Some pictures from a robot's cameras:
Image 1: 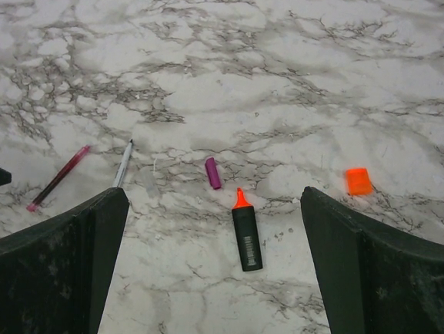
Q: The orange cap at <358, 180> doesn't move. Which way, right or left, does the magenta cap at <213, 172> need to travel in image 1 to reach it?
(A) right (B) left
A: A
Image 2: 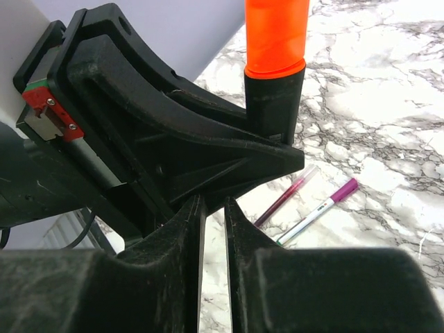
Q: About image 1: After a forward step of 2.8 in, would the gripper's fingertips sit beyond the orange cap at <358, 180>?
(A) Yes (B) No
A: B
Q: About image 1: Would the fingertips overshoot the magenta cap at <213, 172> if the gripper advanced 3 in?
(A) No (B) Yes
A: A
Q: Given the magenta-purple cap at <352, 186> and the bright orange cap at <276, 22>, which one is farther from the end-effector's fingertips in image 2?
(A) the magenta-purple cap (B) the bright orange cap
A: A
